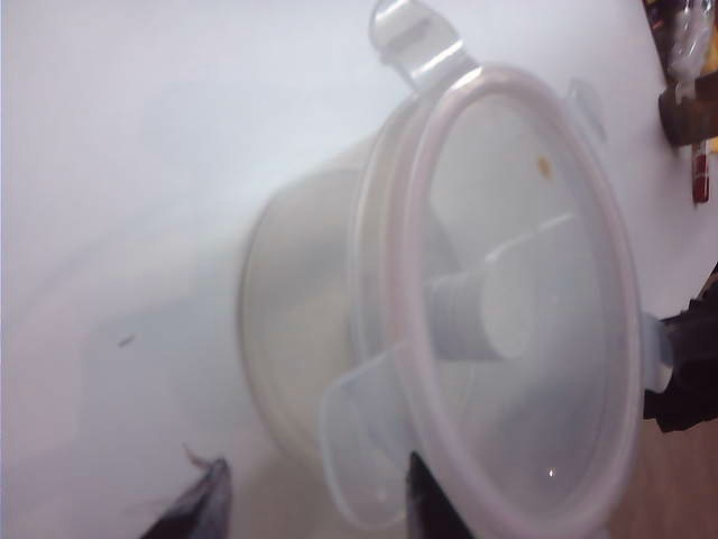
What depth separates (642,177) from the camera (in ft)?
1.711

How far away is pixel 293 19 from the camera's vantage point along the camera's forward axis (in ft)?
0.722

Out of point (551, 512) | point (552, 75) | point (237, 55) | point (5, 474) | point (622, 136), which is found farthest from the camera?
point (622, 136)

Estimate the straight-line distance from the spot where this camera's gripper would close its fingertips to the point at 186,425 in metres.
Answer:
0.085

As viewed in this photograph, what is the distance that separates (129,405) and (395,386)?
0.082 m

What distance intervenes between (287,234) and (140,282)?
6.0 centimetres

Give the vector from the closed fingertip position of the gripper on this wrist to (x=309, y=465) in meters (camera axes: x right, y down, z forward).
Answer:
(-0.013, 0.035, 0.098)

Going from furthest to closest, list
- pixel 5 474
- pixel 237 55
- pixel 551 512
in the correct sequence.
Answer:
pixel 237 55, pixel 551 512, pixel 5 474

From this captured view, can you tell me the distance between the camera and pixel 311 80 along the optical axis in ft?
0.730

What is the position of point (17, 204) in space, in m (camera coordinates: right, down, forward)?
(-0.096, -0.018, 0.140)

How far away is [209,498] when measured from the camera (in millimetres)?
83

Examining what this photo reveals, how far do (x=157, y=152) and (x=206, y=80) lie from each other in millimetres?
36

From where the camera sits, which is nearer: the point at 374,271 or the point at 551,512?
the point at 374,271

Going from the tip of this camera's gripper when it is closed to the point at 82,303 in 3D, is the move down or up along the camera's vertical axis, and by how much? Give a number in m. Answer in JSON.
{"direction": "up", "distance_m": 0.028}

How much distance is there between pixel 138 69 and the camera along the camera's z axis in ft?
0.556

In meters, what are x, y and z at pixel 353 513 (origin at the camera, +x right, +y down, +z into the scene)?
(-0.006, 0.093, 0.196)

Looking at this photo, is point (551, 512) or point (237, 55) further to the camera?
point (237, 55)

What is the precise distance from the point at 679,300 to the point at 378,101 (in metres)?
0.457

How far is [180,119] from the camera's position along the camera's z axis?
0.177 metres

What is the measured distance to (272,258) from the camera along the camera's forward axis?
7.67 inches

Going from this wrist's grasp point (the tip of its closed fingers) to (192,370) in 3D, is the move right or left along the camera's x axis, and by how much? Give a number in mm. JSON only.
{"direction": "left", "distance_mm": 48}

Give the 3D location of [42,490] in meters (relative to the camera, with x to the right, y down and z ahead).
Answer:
(-0.086, 0.058, 0.134)

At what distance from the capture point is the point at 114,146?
0.527ft

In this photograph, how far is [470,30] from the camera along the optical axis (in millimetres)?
323

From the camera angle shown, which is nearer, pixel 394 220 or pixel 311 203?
pixel 394 220

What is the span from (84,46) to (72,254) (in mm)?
66

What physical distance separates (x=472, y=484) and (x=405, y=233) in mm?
66
